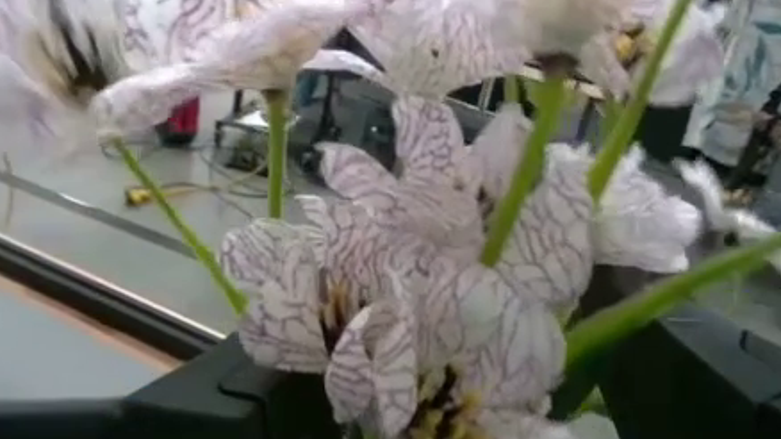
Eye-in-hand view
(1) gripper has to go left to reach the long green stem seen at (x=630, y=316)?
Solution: no
